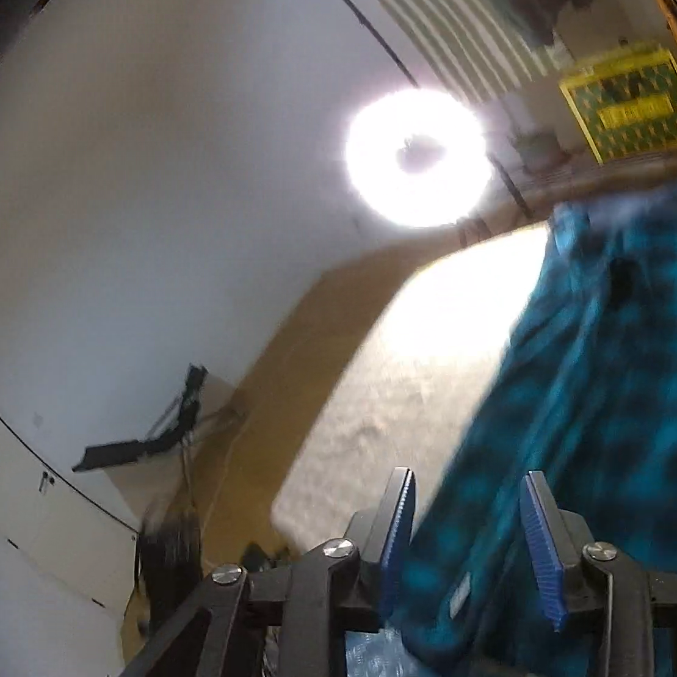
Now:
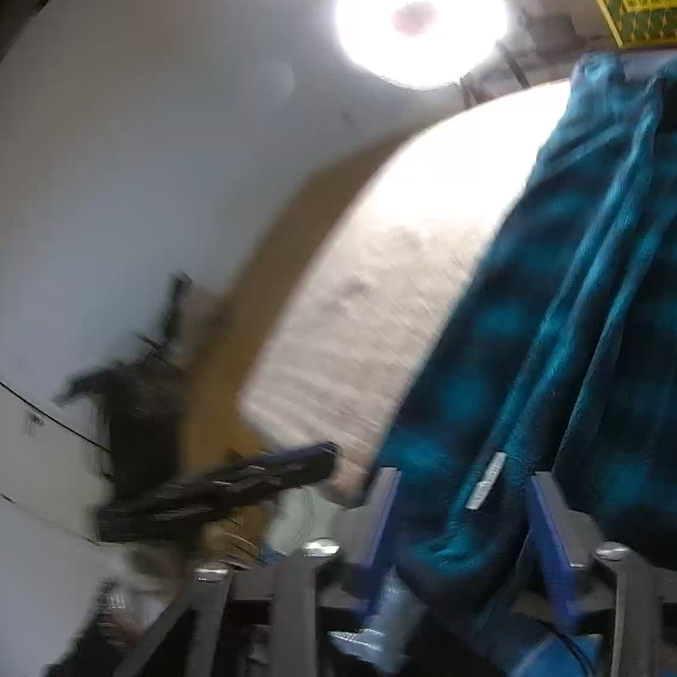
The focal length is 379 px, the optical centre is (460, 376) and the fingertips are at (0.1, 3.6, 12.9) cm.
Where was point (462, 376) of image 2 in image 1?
[449, 526]
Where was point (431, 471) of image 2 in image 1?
[427, 591]
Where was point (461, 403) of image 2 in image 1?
[447, 545]
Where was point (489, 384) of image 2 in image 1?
[465, 532]
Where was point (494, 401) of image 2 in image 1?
[467, 544]
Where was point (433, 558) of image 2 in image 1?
[428, 632]
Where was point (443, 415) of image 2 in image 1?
[435, 553]
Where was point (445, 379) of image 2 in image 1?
[438, 527]
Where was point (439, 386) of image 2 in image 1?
[431, 531]
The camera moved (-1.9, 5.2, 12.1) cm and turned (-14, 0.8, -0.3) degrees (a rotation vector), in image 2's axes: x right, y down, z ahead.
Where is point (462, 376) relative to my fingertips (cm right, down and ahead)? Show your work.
In image 1: (449, 526)
Lens distortion: too large to triangulate
Estimated depth: about 21.0 cm
Right of the camera = (x - centre x) * depth / focal length = (462 - 460) * 21.0 / 379 = 0.1 cm
Down from the camera = (y - centre y) * depth / focal length = (376 - 376) * 21.0 / 379 = 0.0 cm
From the fingertips = (right, down, depth) - fingertips = (0.1, 0.0, 21.0) - (0.1, 3.6, 12.9) = (0.0, -3.6, 8.1) cm
Between the fingers? no
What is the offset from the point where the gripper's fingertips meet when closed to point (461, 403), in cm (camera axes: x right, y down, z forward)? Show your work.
In image 1: (447, 545)
Lens distortion: too large to triangulate
Estimated depth: about 20.4 cm
Right of the camera = (x - centre x) * depth / focal length = (461 - 460) * 20.4 / 379 = 0.1 cm
Down from the camera = (y - centre y) * depth / focal length = (403 - 376) * 20.4 / 379 = 1.5 cm
From the fingertips = (right, down, depth) - fingertips = (0.1, 1.5, 20.4) - (0.1, 3.6, 12.9) = (0.0, -2.1, 7.5) cm
Between the fingers? no
